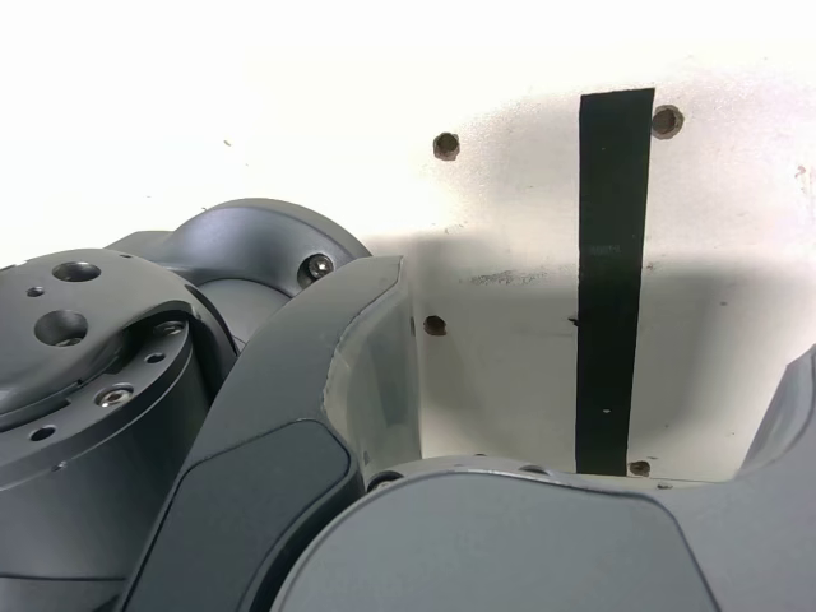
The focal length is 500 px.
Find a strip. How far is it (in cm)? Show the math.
Location: (616, 120)
Opposite edges: (578, 278), (641, 283)
Span in the image = √((641 - 578)² + (283 - 278)²) = 63 px
True span ≈ 2.0 cm
Depth = focal length · true span / span in the image = 500 · 2.0 / 63 = 15.9 cm
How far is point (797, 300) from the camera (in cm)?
15.8
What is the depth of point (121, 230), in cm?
20.1
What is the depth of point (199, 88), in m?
0.17
